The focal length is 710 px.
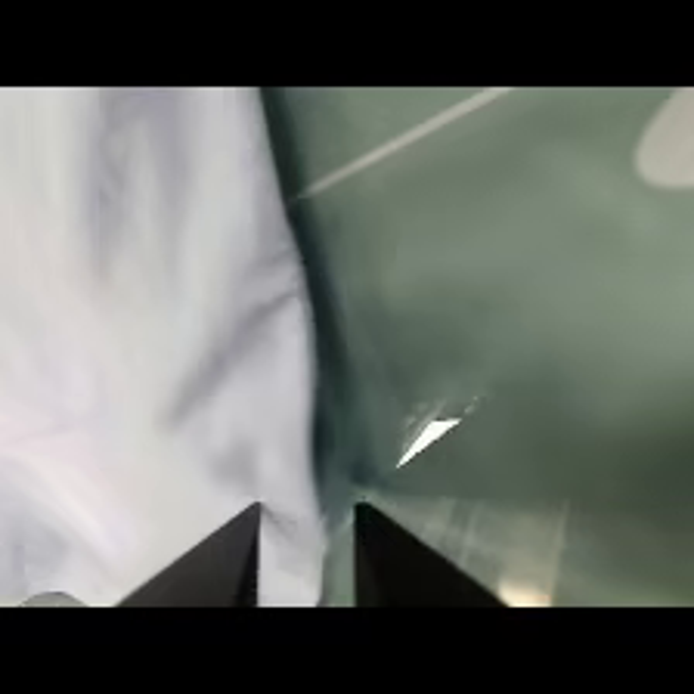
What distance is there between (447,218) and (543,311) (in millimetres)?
21

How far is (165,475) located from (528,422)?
131 mm

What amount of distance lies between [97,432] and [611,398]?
170mm

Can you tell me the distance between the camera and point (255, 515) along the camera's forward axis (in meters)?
0.184

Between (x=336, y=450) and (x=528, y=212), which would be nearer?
(x=528, y=212)

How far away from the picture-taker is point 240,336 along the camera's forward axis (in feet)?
0.528

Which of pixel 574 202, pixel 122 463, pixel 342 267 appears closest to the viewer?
pixel 574 202

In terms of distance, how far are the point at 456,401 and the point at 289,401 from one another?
0.145 ft

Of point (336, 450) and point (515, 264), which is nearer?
point (515, 264)

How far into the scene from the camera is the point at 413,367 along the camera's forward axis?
0.449 feet

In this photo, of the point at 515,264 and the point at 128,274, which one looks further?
the point at 128,274

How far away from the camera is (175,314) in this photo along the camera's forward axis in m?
0.171

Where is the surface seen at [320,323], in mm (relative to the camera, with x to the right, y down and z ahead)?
(4, -13, 144)

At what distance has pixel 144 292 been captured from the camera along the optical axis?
173 mm

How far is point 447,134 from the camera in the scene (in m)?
0.104

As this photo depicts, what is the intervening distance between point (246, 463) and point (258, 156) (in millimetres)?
92

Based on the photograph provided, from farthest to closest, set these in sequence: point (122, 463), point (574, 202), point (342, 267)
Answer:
point (122, 463), point (342, 267), point (574, 202)

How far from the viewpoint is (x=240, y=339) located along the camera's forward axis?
16.2cm

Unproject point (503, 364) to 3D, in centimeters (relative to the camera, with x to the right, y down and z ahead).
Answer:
(3.5, -0.4, 12.4)

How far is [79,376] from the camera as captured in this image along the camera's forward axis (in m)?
0.220

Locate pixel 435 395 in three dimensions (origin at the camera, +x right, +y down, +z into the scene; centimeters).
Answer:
(2.6, 0.2, 13.8)

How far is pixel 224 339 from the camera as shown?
0.165m

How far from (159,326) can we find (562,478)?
0.101 m
